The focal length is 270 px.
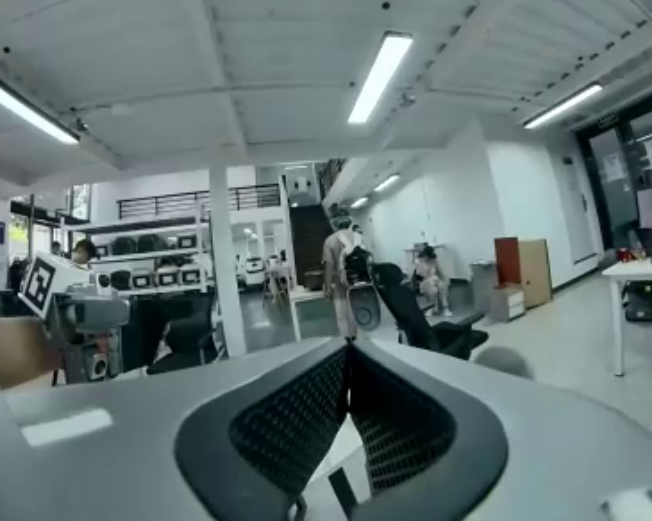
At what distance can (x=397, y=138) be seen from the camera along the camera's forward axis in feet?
13.096

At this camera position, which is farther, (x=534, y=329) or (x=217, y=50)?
(x=534, y=329)

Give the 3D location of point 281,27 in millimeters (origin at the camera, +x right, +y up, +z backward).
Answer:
(-388, 1732, -1579)

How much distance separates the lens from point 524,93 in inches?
106.43

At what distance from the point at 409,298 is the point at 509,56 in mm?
2745

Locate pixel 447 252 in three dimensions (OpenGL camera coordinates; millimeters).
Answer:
(2190, 97, -4624)

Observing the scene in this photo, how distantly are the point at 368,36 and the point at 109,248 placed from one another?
3.864m

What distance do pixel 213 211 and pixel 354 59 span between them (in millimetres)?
2692

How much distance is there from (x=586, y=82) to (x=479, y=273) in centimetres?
294.8

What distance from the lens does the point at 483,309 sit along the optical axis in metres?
3.458

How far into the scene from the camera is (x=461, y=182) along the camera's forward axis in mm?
3931

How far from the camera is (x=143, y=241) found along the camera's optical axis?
10.460 feet

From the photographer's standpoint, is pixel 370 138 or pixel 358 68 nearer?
pixel 358 68

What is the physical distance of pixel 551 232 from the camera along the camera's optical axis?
11.222 feet

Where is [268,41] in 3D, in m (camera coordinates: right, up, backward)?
(-0.508, 1.718, -1.722)

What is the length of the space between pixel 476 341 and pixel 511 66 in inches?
115.61

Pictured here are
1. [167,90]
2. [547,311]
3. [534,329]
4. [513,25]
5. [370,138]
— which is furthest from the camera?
[370,138]

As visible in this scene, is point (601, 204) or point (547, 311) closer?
point (547, 311)

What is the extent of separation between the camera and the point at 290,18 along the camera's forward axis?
1.498 m

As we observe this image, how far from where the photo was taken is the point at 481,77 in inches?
93.19

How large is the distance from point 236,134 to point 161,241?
1.668 m

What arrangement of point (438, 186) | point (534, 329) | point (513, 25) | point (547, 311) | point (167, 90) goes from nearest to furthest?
1. point (513, 25)
2. point (167, 90)
3. point (534, 329)
4. point (547, 311)
5. point (438, 186)

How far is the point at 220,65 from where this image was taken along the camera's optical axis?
1.754 metres
